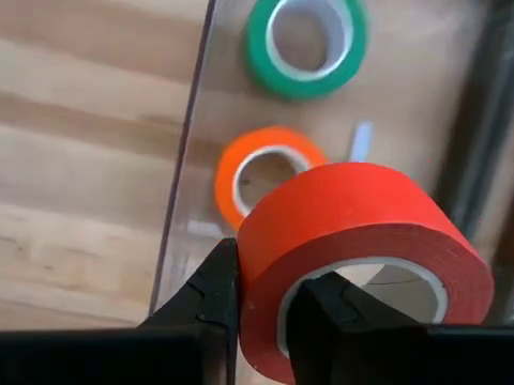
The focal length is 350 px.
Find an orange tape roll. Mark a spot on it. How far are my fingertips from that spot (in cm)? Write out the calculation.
Where the fingertips would meet: pixel (261, 252), depth ≈ 10.9 cm
Orange tape roll: pixel (348, 217), depth ≈ 7.5 cm
Forward = object depth - fingertip depth = 7.5 - 10.9 = -3.4 cm
Right of the fingertips ≈ 1.5 cm
Down from the fingertips ≈ -1.3 cm
Distance = √(forward² + right² + down²) = √((-3.4)² + 1.5² + (-1.3)²) = 3.9 cm
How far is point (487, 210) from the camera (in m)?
0.220
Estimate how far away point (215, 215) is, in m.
0.211
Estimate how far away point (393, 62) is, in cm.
20.4
